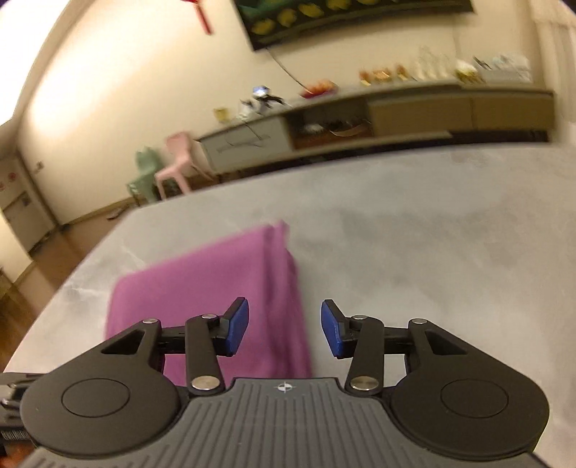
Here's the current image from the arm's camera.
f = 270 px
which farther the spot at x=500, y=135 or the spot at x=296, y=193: spot at x=500, y=135
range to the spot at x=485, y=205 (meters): 0.241
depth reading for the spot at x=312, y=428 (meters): 0.046
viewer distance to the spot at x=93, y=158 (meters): 2.424
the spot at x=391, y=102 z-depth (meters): 1.123
